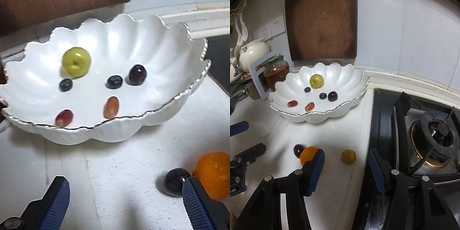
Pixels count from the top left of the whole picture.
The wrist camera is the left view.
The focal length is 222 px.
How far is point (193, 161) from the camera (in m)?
0.22
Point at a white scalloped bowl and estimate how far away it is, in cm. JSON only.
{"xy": [164, 47], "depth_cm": 34.0}
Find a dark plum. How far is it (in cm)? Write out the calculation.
Location: (176, 182)
Edge pixels: (169, 194), (181, 167)
Size in the image = √((181 - 169)² + (194 - 167)²) = 30 px
Actual size ≈ 2.6 cm
Depth = focal length × actual size / size in the image = 222 × 2.6 / 30 = 19.2 cm
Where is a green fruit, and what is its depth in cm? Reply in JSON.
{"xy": [76, 61], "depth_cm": 32.1}
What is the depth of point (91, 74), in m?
0.35
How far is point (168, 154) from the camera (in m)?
0.23
